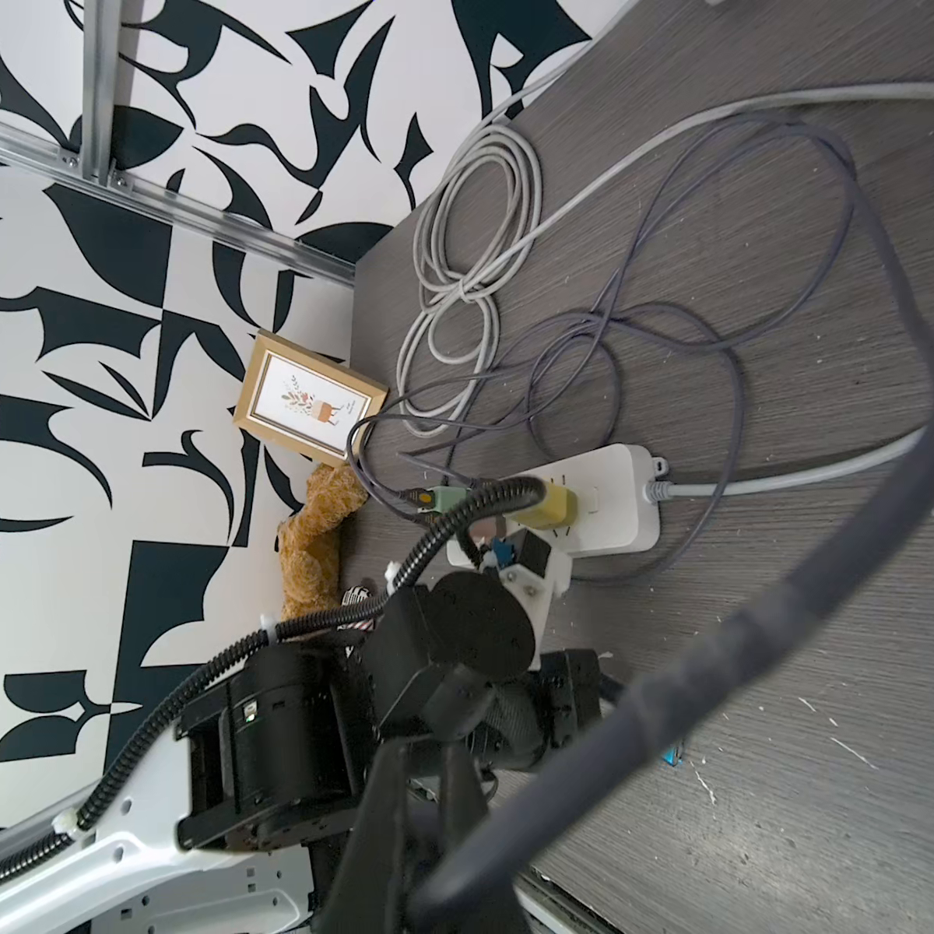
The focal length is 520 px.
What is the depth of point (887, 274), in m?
0.291
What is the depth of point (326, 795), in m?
0.239
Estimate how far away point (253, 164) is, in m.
0.712
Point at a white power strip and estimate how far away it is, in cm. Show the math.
Pixel: (608, 475)
Opposite edges: (587, 452), (617, 552)
Span in the image = sqrt((617 - 587)**2 + (552 - 452)**2) = 104 px
Real span ~ 7.5 cm
Depth = focal length * real span / span in the image = 520 * 7.5 / 104 = 37.5 cm
